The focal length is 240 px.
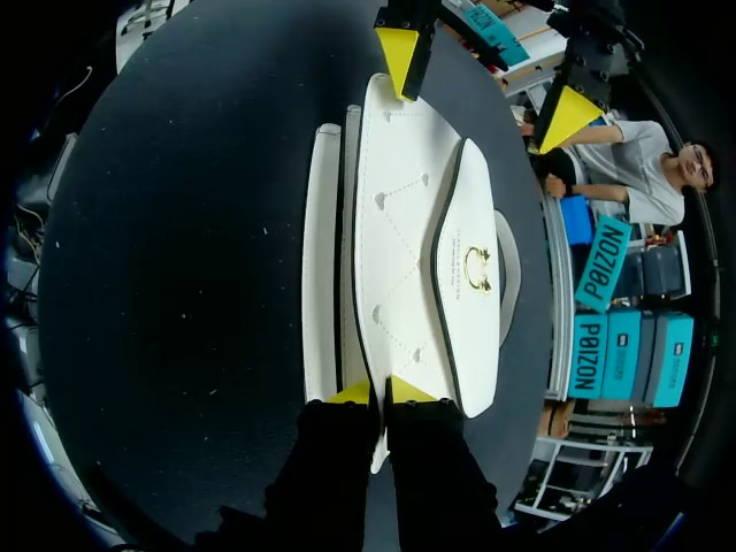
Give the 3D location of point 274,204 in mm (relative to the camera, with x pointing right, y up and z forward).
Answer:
(-59, 44, 119)

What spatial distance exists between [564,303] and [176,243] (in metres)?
1.030

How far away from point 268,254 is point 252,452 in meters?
0.111

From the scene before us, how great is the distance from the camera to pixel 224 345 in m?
0.099

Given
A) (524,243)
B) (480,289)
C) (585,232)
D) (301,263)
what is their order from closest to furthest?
1. (301,263)
2. (480,289)
3. (524,243)
4. (585,232)

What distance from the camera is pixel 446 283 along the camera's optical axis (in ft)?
0.434

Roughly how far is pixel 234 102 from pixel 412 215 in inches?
5.40

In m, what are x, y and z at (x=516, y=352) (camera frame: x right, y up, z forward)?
(0.189, -0.094, 0.292)

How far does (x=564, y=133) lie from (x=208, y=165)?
0.589 feet

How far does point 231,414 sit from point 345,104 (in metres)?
0.222

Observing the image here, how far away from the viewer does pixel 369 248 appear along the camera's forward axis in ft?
0.340

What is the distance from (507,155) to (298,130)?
0.379 meters

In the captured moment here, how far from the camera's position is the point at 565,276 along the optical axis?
732mm

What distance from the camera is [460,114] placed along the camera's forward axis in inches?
10.21

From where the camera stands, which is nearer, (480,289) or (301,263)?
(301,263)

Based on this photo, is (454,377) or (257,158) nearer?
(257,158)

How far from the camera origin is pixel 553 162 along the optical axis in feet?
2.195

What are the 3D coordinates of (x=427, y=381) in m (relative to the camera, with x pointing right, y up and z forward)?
(0.026, -0.054, 0.127)

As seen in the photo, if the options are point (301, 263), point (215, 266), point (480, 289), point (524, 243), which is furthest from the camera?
point (524, 243)

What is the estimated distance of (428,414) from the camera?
74mm

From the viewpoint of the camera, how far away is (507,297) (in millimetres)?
268

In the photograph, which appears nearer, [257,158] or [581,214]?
[257,158]

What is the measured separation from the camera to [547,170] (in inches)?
27.81
